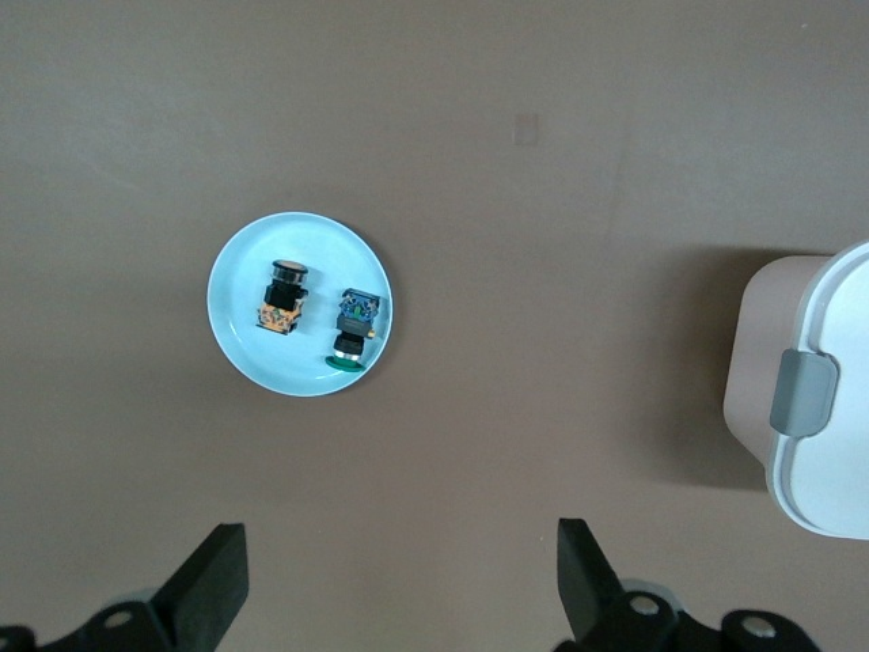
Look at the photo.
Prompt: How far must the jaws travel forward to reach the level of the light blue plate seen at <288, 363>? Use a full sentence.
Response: The forward offset of the light blue plate seen at <288, 363> from the gripper's fingertips along the tool axis is 384mm.

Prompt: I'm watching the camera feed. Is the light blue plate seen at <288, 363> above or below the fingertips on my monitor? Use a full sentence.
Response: The light blue plate seen at <288, 363> appears above the fingertips in the photo.

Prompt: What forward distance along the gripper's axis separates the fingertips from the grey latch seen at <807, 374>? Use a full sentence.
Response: The forward distance from the fingertips along the gripper's pointing direction to the grey latch seen at <807, 374> is 217mm.

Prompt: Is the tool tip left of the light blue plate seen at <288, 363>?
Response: no

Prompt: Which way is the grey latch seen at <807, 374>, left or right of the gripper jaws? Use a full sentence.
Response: The grey latch seen at <807, 374> lies to the gripper's right.

